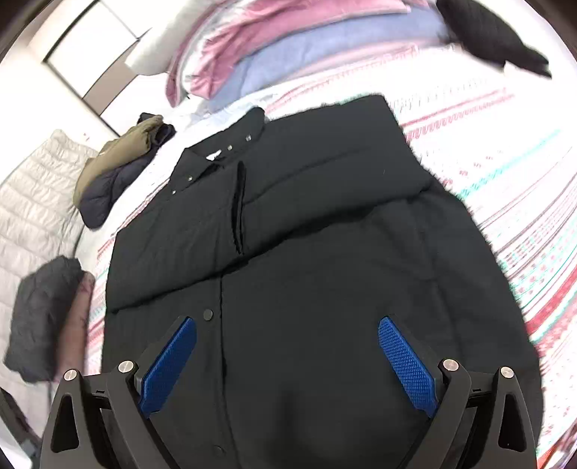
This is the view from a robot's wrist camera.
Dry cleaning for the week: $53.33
Q: depth from camera for the olive jacket @ (x=119, y=165)
A rough figure will do.
A: 0.70 m
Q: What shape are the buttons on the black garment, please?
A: The buttons are round.
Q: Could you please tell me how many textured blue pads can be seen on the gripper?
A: There are two blue pads.
Q: Tell me the distance from the viewpoint to the spot at pixel (x=263, y=136). A rough figure will do.
A: 0.38 m
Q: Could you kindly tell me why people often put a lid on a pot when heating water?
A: A lid keeps the heat in, so the water boils faster.
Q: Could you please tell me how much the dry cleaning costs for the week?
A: $53.33
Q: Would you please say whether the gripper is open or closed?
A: The gripper is open.
Q: depth of the spot at pixel (x=329, y=244)
A rough figure will do.
A: 0.23 m
